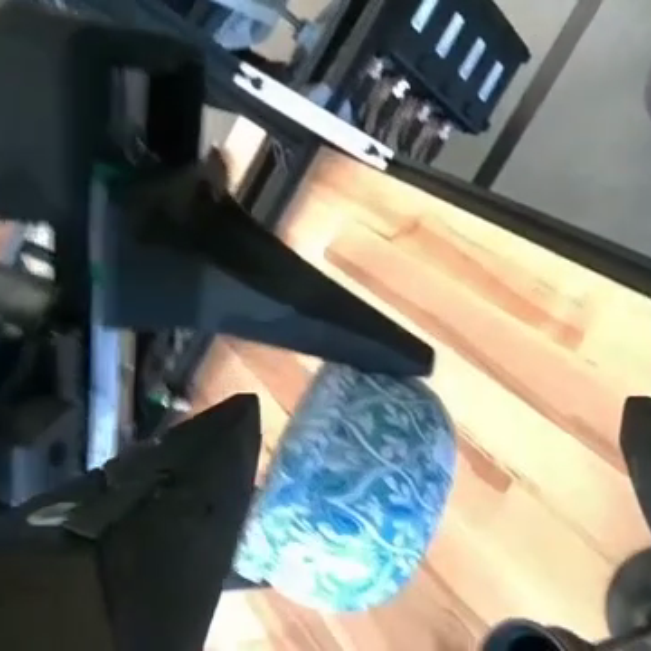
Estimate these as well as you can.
1. Check whether the round blue patterned pot measures more than 0.06 m from side to side. (Y/N)
N
2. Which object lies further away from the lens, the white label at 454,28 or the round blue patterned pot? Use a full sentence.
Out of the white label at 454,28 and the round blue patterned pot, the one further from the camera is the white label.
